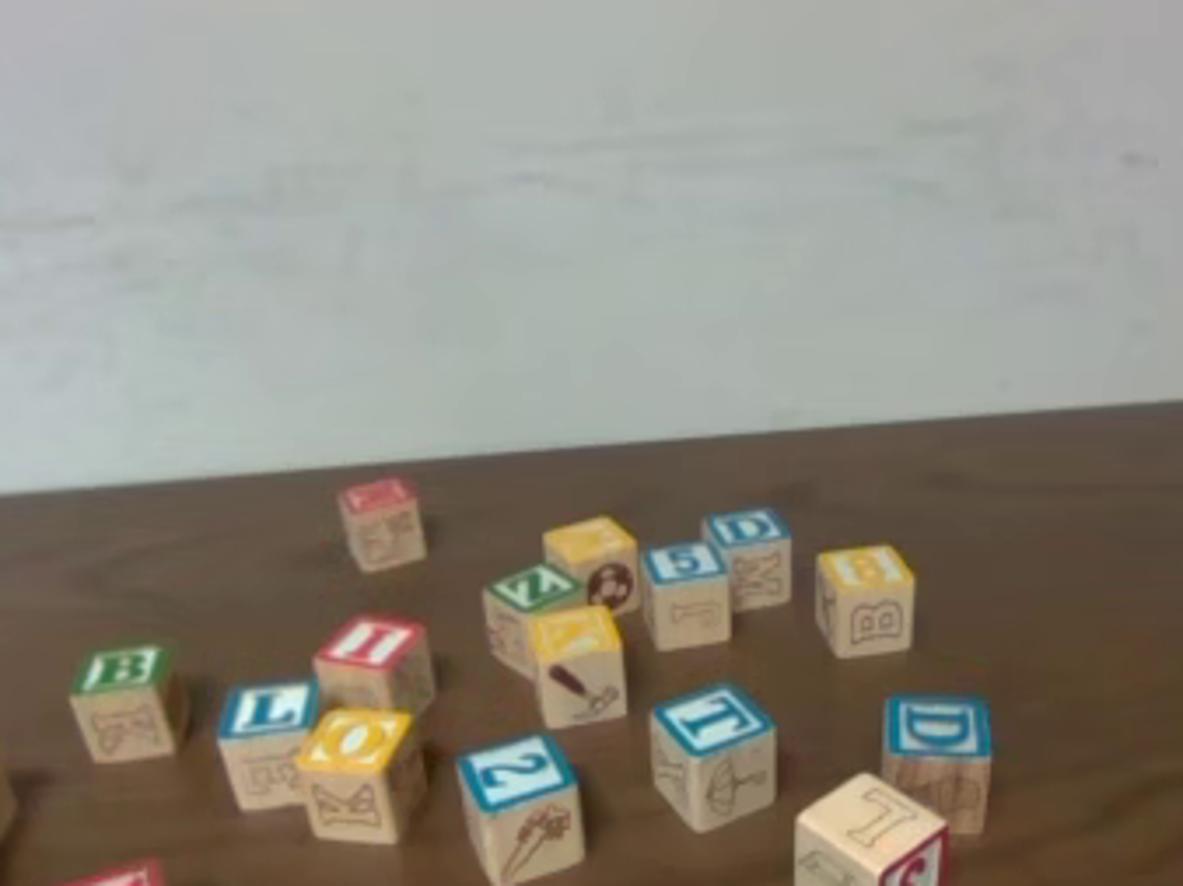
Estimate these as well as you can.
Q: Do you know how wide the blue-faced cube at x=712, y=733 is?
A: About 41 mm
